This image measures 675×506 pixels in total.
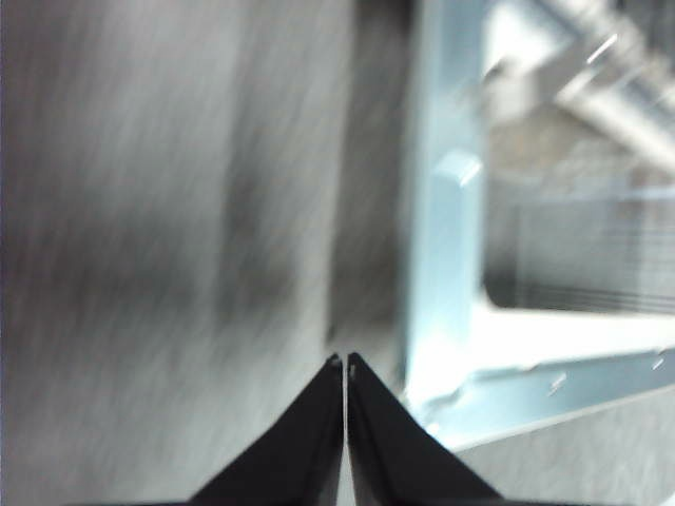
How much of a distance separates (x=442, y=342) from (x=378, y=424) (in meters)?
0.061

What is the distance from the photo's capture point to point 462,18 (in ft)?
0.491

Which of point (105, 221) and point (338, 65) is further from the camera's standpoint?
point (338, 65)

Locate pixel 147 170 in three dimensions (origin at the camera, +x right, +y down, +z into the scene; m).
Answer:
(-0.053, -0.022, 0.129)

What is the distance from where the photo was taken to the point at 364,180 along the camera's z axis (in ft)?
0.594

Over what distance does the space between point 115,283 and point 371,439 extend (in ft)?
0.267

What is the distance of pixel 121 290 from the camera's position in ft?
0.412

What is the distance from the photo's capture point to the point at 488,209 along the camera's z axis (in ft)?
0.762

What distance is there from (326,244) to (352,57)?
7.0 cm

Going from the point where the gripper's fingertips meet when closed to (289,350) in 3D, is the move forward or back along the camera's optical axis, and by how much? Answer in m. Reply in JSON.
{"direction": "forward", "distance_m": 0.037}

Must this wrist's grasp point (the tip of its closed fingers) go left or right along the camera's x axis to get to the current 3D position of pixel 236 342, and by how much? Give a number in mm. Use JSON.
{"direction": "left", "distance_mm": 34}

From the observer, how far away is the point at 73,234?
11.8cm

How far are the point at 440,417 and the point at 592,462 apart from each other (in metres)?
0.239

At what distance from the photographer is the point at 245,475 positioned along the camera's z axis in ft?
0.234

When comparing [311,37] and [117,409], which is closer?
[117,409]

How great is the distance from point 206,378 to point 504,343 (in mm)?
102

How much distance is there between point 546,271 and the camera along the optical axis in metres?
0.270

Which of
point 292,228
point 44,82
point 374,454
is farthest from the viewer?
point 292,228

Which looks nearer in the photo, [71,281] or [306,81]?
[71,281]

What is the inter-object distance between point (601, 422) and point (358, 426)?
0.302 meters

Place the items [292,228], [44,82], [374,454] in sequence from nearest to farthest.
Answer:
[374,454] < [44,82] < [292,228]

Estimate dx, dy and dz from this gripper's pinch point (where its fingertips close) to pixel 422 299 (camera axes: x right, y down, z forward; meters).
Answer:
(0.021, -0.017, 0.012)

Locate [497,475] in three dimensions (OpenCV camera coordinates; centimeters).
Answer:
(7.6, 11.2, 24.3)

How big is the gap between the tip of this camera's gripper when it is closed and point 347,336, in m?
0.053

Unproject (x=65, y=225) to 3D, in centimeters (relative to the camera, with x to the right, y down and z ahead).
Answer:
(-6.8, -0.7, 11.7)

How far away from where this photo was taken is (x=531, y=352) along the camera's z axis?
0.598 feet

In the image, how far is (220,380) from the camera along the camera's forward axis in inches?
5.66
